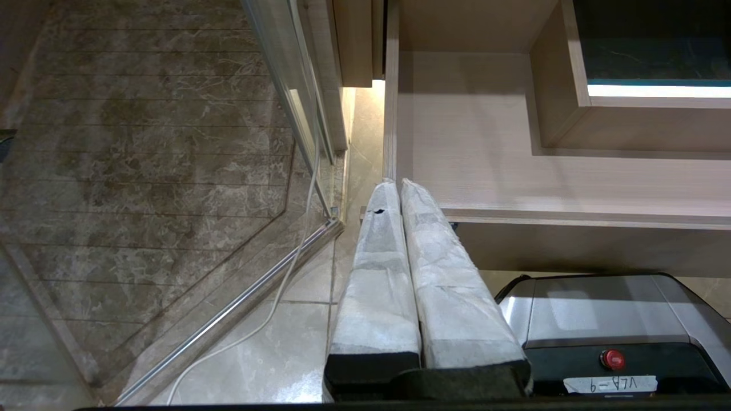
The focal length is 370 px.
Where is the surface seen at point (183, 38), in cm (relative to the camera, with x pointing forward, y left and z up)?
(95.5, 46.3, 44.0)

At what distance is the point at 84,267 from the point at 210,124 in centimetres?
39.5

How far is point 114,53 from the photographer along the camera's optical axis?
945 millimetres

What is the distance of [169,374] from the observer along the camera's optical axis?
674 mm

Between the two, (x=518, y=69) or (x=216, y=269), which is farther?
(x=216, y=269)

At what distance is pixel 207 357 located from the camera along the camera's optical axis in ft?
2.28

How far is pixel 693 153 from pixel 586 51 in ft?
0.79

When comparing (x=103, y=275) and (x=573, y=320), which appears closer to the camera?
(x=573, y=320)

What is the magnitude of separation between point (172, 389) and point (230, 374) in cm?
10.7

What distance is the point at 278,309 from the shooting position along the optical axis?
72.8cm

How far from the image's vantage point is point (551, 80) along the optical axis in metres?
0.54

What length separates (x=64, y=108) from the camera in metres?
0.89

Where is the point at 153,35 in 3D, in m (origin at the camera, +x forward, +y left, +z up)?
(0.962, 0.541, 0.452)

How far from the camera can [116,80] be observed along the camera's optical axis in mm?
916

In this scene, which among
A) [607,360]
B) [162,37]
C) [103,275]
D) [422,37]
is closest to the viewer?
[607,360]

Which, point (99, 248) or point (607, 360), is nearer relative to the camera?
point (607, 360)

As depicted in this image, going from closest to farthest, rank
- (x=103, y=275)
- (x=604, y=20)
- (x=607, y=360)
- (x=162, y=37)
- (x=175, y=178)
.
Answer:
(x=607, y=360) → (x=604, y=20) → (x=103, y=275) → (x=175, y=178) → (x=162, y=37)

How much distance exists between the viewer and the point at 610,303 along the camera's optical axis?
0.50 m

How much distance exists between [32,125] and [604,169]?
1.19m

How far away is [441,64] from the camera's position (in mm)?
625

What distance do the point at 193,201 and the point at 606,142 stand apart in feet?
2.54

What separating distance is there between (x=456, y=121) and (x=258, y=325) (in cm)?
52.1

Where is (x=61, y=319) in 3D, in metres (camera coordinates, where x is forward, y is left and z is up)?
(0.715, 0.581, -0.214)
